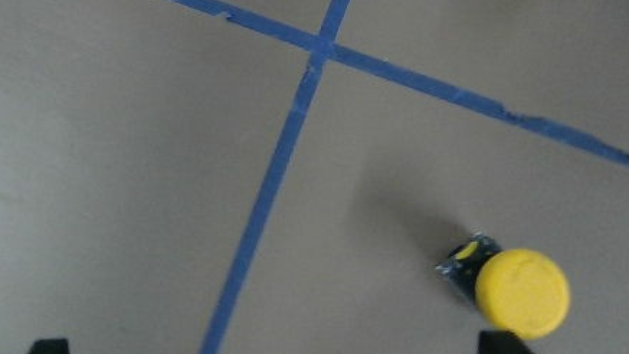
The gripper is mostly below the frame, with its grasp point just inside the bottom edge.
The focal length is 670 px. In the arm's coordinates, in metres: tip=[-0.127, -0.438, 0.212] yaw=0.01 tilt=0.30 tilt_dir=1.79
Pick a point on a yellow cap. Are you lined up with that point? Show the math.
Yellow cap: at (523, 288)
Going straight down, the gripper lands at: (270, 284)
Error right in the picture ≈ 0.111 m
Error up in the picture ≈ 0.002 m
Picture right, in the arm's axes = (cos(yaw), sin(yaw)) = (cos(0.01), sin(0.01)) = (1.000, 0.010)
Picture up, in the arm's axes = (-sin(yaw), cos(yaw)) = (-0.010, 1.000)
Move = error right × picture right + error up × picture up = 0.111 × (1.000, 0.010) + 0.002 × (-0.010, 1.000) = (0.111, 0.003) m
Goal = tip + move = (-0.127, -0.438) + (0.111, 0.003) = (-0.016, -0.435) m
Distance to move = √(0.111² + 0.003²) = 0.111 m
Lined up (within 0.02 m)? 0.111 ≥ 0.02, so no
